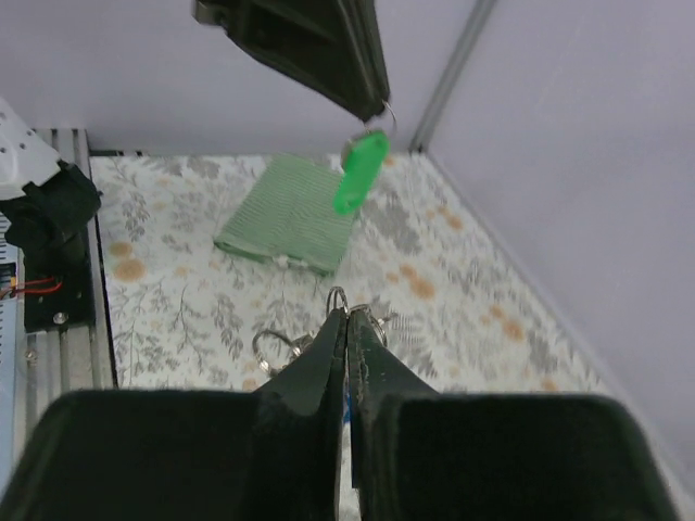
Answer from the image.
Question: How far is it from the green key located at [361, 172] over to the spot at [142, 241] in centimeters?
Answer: 51.0 cm.

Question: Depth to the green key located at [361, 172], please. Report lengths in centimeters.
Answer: 20.7 cm.

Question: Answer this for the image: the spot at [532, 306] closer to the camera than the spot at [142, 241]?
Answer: Nope.

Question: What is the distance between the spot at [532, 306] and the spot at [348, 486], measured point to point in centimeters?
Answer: 78.0 cm.

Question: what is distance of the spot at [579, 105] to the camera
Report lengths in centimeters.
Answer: 71.5 cm.

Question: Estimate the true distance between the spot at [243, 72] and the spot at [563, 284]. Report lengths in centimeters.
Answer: 70.5 cm.

